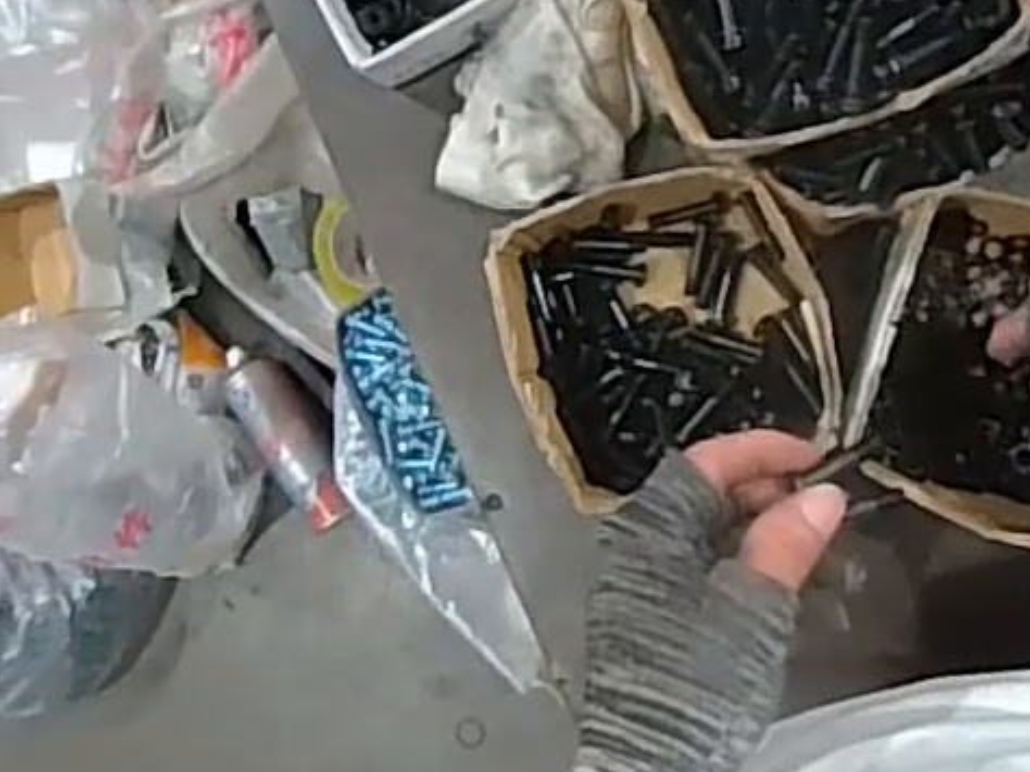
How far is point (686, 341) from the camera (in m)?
0.579
